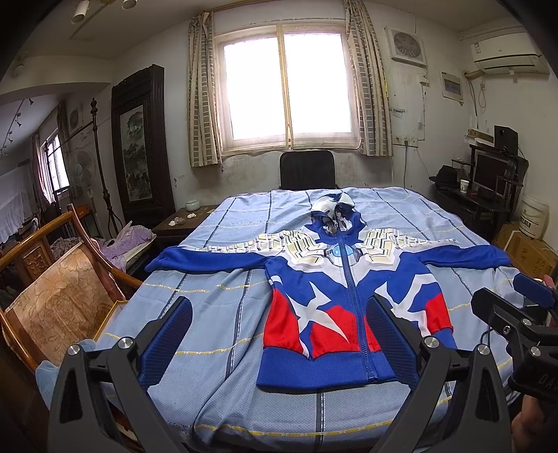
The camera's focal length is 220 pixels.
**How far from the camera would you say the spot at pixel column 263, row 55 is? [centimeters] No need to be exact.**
The camera is 131 centimeters from the spot at pixel column 263, row 55.

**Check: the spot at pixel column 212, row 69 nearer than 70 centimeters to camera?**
nope

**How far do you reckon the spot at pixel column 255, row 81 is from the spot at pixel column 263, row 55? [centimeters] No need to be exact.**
Roughly 26 centimeters in a straight line.

